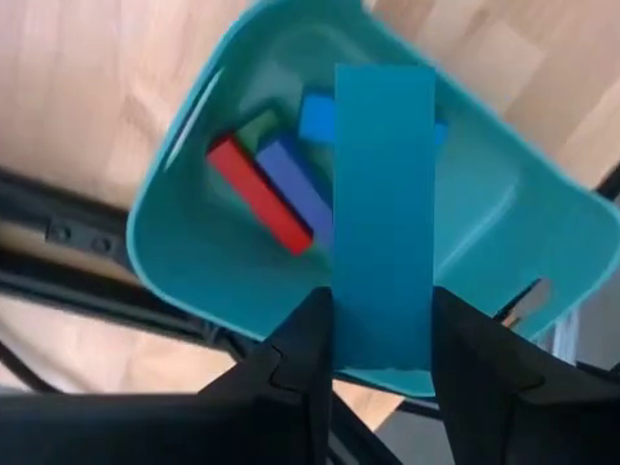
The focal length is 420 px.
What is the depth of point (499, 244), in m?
0.263
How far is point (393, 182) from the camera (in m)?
0.092
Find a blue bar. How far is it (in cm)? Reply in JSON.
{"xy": [295, 184], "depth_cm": 22.2}
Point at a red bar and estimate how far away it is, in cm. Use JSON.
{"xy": [257, 194], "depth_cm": 22.3}
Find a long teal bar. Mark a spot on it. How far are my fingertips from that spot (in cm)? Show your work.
Where the fingertips would meet: at (374, 310), depth ≈ 11.0 cm
Long teal bar: at (385, 194), depth ≈ 9.3 cm
Forward = object depth - fingertip depth = 9.3 - 11.0 = -1.7 cm
Right of the fingertips ≈ 0.1 cm
Down from the fingertips ≈ -2.9 cm
Distance = √(forward² + right² + down²) = √((-1.7)² + 0.1² + (-2.9)²) = 3.4 cm
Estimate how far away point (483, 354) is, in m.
0.069
